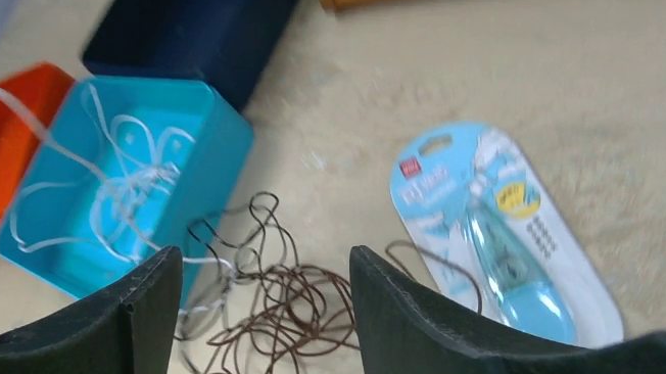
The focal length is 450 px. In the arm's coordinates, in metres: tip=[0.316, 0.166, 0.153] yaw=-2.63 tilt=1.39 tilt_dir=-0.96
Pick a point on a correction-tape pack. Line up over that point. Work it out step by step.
Correction-tape pack: pixel (476, 209)
Going straight down, the gripper lands at: (383, 331)
Offset right in the picture ≈ 0.065 m
Offset up in the picture ≈ 0.057 m
Picture right, in the arm's axes = (cos(yaw), sin(yaw)) = (cos(-2.63), sin(-2.63)) = (-0.872, -0.490)
Picture up, in the arm's axes = (-sin(yaw), cos(yaw)) = (0.490, -0.872)
Move = offset right * picture right + offset up * picture up = 0.065 * (-0.872, -0.490) + 0.057 * (0.490, -0.872) = (-0.029, -0.082) m
Goal = tip + move = (0.316, 0.166) + (-0.029, -0.082) = (0.287, 0.084) m
Length of the move = sqrt((-0.029)^2 + (-0.082)^2) = 0.087 m
Lined up already (within 0.02 m)? 0.087 >= 0.02, so no
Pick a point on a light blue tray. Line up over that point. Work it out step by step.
Light blue tray: pixel (181, 104)
Going straight down, the gripper lands at: (383, 331)
Offset right in the picture ≈ -0.150 m
Offset up in the picture ≈ 0.209 m
Picture right, in the arm's axes = (cos(yaw), sin(yaw)) = (cos(-2.63), sin(-2.63)) = (-0.872, -0.490)
Picture up, in the arm's axes = (-sin(yaw), cos(yaw)) = (0.490, -0.872)
Move = offset right * picture right + offset up * picture up = -0.150 * (-0.872, -0.490) + 0.209 * (0.490, -0.872) = (0.233, -0.109) m
Goal = tip + move = (0.316, 0.166) + (0.233, -0.109) = (0.549, 0.057) m
Length of the move = sqrt(0.233^2 + (-0.109)^2) = 0.257 m
Lined up already (within 0.02 m)? 0.257 >= 0.02, so no
